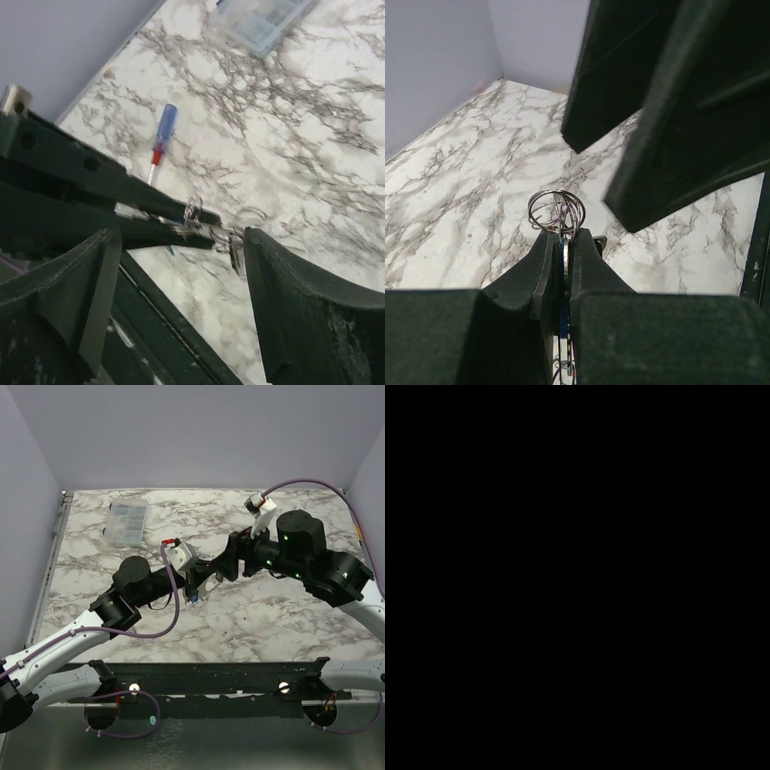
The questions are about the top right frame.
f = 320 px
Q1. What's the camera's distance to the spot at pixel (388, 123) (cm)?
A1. 65.7cm

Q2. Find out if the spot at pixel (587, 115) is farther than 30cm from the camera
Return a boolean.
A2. False

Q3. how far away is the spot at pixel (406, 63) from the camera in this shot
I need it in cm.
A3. 64.7cm

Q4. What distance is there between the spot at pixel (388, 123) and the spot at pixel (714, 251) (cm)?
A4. 67.5cm

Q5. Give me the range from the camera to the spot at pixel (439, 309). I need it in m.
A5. 0.033m

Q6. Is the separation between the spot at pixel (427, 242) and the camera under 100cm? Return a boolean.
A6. True

